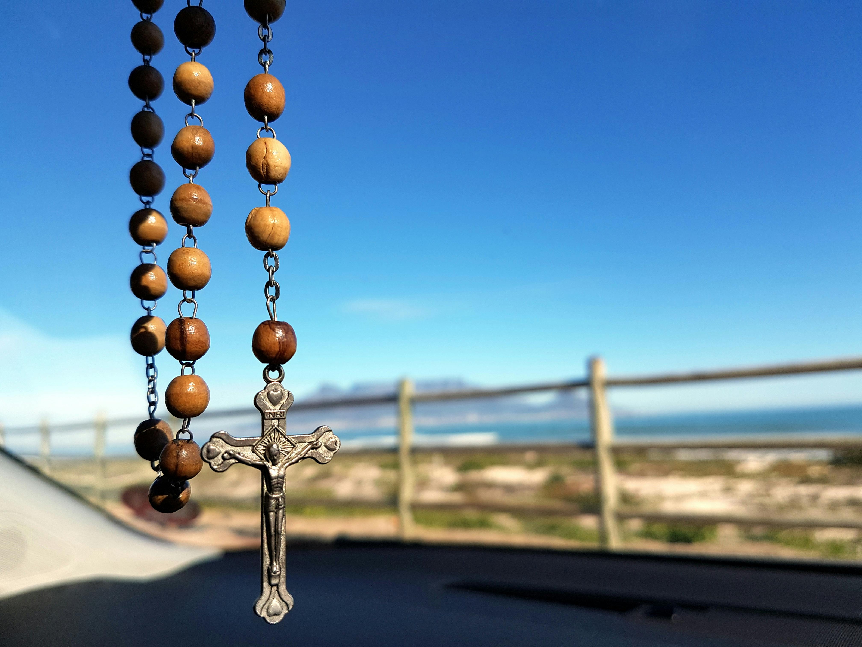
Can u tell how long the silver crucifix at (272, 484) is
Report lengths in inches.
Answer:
1.8 inches
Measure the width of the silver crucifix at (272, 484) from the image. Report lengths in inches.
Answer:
0.9 inches
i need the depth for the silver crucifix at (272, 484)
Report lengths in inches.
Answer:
6.0 inches
